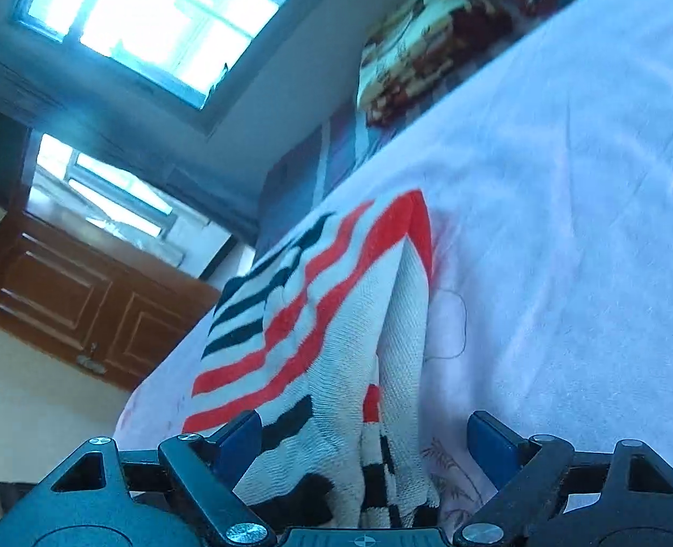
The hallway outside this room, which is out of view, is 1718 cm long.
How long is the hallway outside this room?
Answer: 1718 cm
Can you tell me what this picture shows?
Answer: A folded, striped knitted item sits on a pale sheet in front of a dark gripper, in a room with windows and a brown wooden door.
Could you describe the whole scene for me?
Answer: The view is tilted and looks across a pale, bed-like surface with a striped knitted item on it, with two gripper jaws at the bottom edge. Behind it are a brown paneled wooden door, bright windows, and a folded patterned cloth near the top. The light has a cool, bluish tint.
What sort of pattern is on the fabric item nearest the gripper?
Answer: Red and black stripes on white
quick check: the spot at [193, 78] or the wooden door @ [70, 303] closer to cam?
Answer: The spot at [193, 78]
